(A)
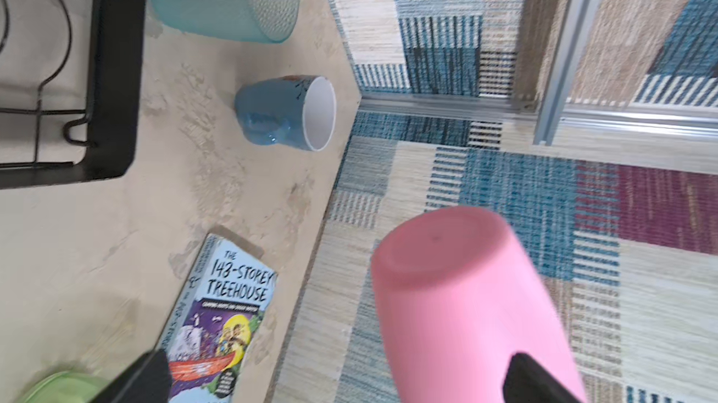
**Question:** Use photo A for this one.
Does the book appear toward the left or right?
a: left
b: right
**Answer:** a: left

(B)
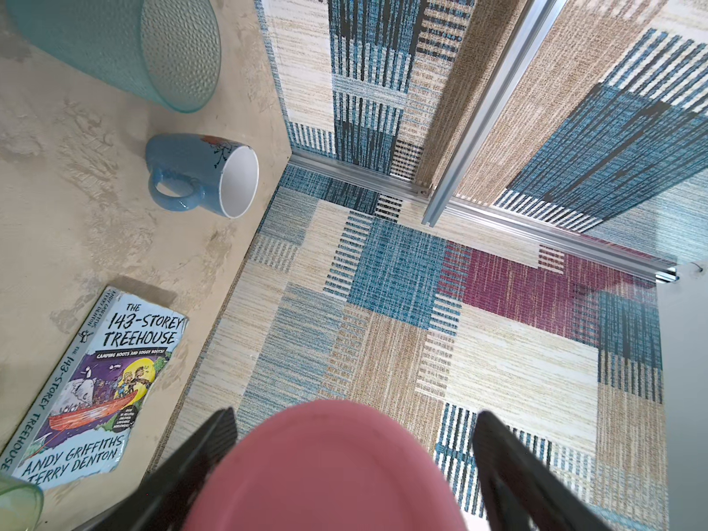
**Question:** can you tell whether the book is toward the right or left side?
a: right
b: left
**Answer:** b: left

